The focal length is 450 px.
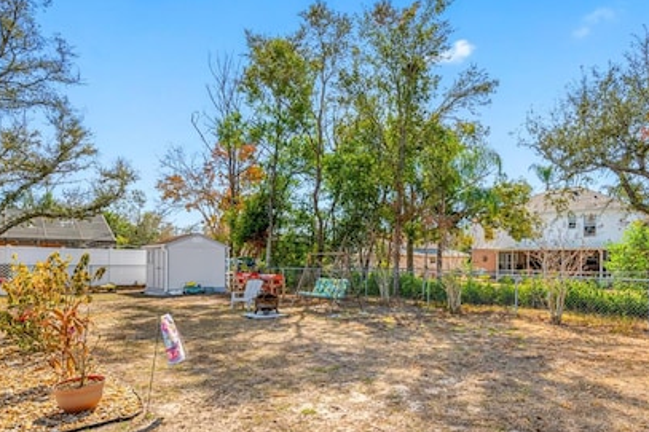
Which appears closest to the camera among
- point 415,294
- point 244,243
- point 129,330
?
point 129,330

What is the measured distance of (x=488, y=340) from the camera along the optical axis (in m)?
7.73

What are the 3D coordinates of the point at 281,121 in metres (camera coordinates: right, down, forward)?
(-1.48, -3.47, 17.87)

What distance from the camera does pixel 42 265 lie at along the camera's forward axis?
17.6 feet

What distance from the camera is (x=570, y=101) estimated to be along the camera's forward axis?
1236cm

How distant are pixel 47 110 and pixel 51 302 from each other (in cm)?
1723

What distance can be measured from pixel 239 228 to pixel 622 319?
1534 cm

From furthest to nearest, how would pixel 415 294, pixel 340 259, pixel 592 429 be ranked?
pixel 340 259 > pixel 415 294 > pixel 592 429

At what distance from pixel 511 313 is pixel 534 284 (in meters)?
0.98

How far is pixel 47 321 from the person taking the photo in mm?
4950

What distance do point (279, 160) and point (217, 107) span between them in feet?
20.5

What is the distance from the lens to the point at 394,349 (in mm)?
7139

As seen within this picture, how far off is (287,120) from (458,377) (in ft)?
46.2

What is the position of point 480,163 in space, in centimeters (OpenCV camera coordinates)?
(677, -226, 1896)

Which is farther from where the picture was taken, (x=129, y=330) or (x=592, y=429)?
(x=129, y=330)

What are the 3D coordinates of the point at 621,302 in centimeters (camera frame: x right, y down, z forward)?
(682, 195, 938)

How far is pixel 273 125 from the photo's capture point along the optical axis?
1795 cm

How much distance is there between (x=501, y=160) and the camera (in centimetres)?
1885

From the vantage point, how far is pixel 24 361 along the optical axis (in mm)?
6600

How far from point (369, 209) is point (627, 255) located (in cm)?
958

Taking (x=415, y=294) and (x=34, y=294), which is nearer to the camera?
(x=34, y=294)

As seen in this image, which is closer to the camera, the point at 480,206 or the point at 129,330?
the point at 129,330

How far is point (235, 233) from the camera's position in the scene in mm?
20776
